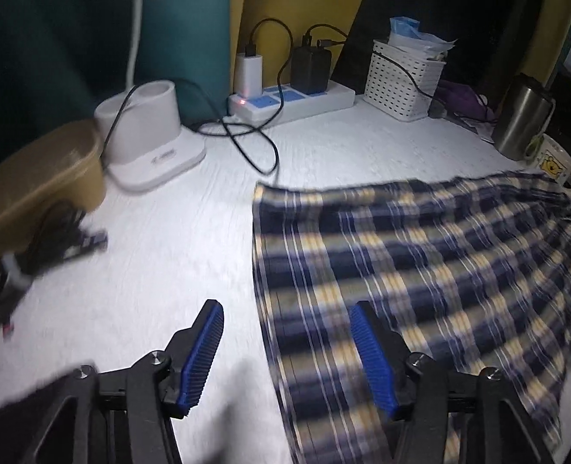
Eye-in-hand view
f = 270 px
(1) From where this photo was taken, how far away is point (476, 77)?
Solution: 54.9cm
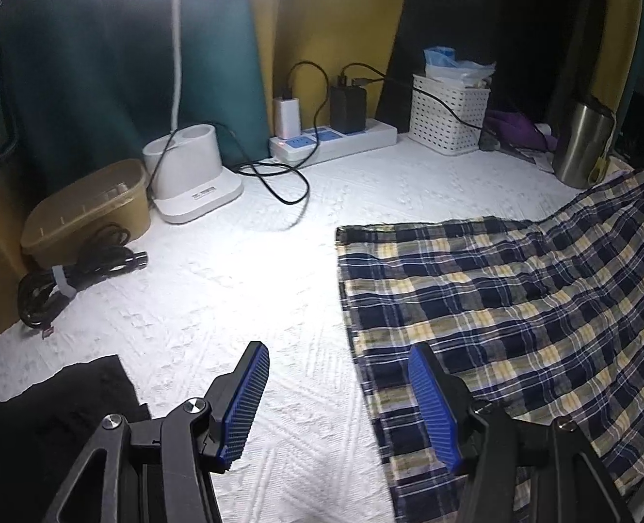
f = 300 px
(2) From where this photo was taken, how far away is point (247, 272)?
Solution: 24.3cm
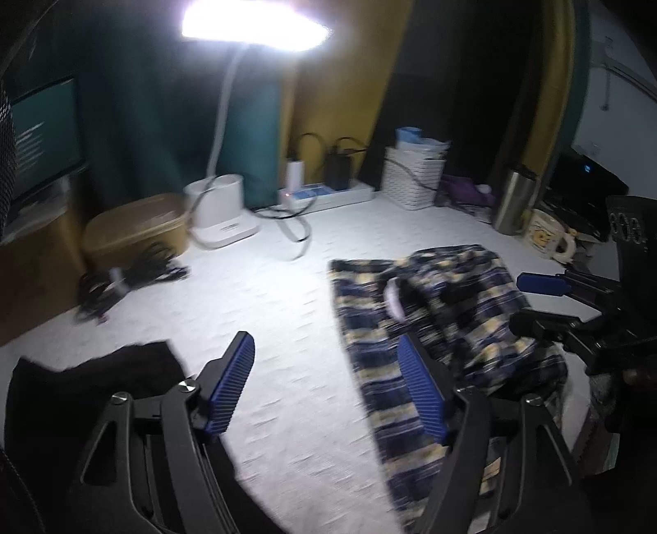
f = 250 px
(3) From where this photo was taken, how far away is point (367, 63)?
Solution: 32.5cm
